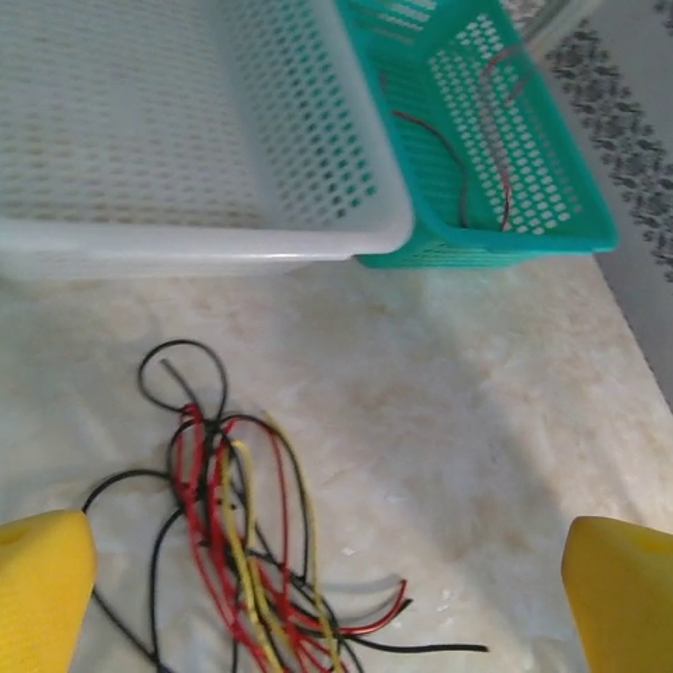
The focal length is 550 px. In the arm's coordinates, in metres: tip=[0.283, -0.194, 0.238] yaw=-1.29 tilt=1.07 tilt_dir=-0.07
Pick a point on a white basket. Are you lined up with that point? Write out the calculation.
White basket: at (86, 139)
Going straight down, the gripper lands at: (71, 608)
Offset right in the image ≈ -0.054 m (measured parallel to the ground, though from here the point appears right of the landing spot)
Offset up in the image ≈ 0.275 m
Image right, in the arm's axes = (cos(yaw), sin(yaw)) = (cos(-1.29), sin(-1.29)) = (0.277, -0.961)
Image up, in the arm's axes = (-sin(yaw), cos(yaw)) = (0.961, 0.277)
Move = offset right × image right + offset up × image up = -0.054 × (0.277, -0.961) + 0.275 × (0.961, 0.277) = (0.249, 0.128) m
New position = tip + move = (0.283, -0.194) + (0.249, 0.128) = (0.532, -0.066) m
Distance to move = √(0.249² + 0.128²) = 0.280 m
Lined up (within 0.02 m)? 0.280 ≥ 0.02, so no
